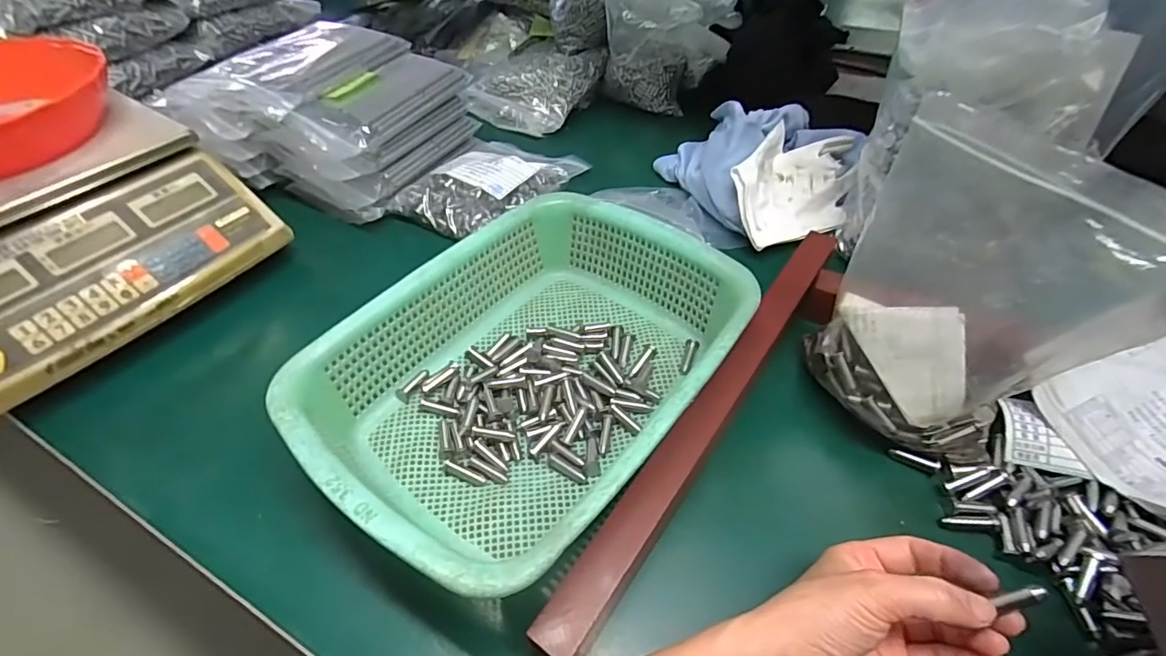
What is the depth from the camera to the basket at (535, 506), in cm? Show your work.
Opposite edges: (654, 217), (364, 532)
Actual size across the view ≈ 30.4 cm
Size in the image = √((654 − 364)² + (532 − 217)²) = 428 px
Focal length ≈ 530 px
Distance from the camera = focal length × actual size ÷ size in the image = 530 × 30.4 ÷ 428 = 37.6 cm
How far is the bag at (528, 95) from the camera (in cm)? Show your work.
Opposite edges: (467, 88), (596, 87)
Actual size across the view ≈ 17.4 cm
Size in the image = √((596 − 467)² + (88 − 87)²) = 129 px
Distance from the camera = focal length × actual size ÷ size in the image = 530 × 17.4 ÷ 129 = 71.5 cm
